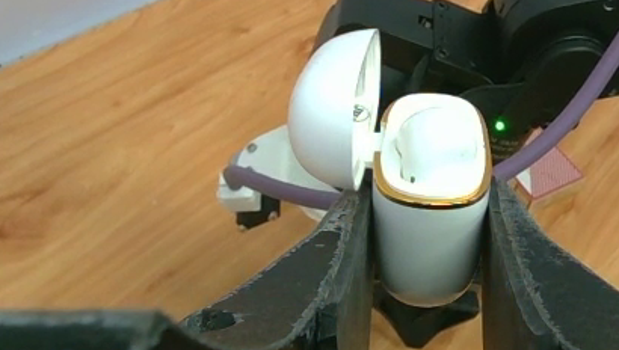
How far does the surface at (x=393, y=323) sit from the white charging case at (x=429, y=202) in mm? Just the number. 336
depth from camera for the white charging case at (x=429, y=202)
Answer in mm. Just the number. 114
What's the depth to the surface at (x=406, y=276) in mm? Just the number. 123
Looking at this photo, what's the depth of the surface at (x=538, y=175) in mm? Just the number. 553
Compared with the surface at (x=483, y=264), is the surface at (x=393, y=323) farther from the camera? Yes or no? Yes.
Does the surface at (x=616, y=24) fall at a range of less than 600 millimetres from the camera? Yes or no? Yes.
